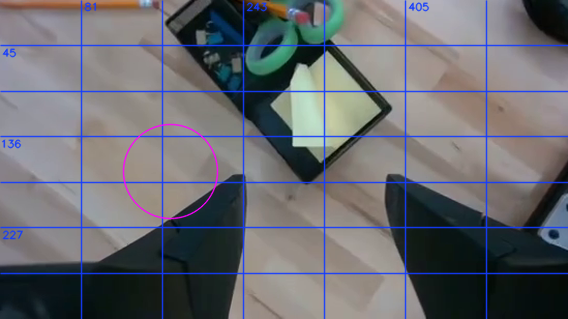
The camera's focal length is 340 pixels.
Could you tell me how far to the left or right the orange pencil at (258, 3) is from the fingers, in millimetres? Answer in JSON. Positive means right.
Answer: {"right_mm": -37}
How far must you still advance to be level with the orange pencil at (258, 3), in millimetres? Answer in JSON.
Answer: {"value_mm": 180}
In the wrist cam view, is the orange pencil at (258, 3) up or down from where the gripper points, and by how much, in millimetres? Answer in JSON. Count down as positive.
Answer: {"down_mm": -56}
